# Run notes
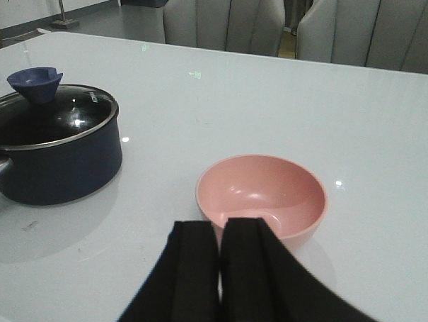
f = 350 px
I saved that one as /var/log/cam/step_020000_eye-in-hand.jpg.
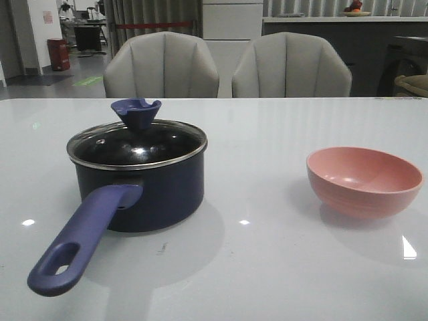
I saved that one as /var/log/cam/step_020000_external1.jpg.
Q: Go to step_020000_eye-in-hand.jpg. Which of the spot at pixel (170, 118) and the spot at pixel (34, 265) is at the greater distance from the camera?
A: The spot at pixel (170, 118)
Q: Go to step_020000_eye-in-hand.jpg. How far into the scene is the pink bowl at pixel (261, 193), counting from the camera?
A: 41.6cm
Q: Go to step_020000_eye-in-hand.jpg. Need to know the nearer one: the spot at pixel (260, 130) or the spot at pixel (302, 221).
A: The spot at pixel (302, 221)
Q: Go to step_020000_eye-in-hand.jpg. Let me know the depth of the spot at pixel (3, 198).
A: 44.1cm
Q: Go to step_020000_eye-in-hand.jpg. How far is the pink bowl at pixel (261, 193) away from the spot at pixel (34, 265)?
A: 25.5cm
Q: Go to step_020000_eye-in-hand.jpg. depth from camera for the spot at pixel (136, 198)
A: 43.9cm
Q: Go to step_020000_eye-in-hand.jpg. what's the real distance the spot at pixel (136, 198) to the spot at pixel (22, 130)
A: 15.0cm
